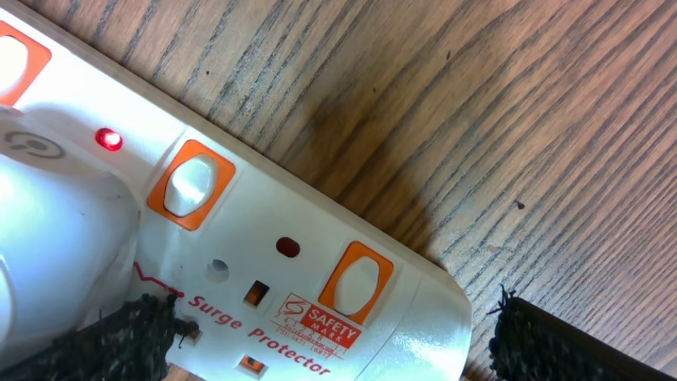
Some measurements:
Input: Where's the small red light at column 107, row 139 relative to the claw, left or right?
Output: left
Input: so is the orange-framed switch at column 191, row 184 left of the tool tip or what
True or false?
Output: true
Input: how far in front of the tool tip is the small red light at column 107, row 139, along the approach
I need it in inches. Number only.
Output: 0.6
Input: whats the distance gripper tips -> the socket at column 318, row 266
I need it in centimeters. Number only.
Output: 1.4
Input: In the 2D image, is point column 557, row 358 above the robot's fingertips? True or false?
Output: false
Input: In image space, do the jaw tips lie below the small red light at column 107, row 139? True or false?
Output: true
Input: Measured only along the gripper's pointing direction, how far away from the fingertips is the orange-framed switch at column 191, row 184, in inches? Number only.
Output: 0.6
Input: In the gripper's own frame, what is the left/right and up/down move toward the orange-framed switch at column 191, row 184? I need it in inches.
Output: left: 1.6, then up: 1.3
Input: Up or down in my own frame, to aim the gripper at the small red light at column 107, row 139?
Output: up
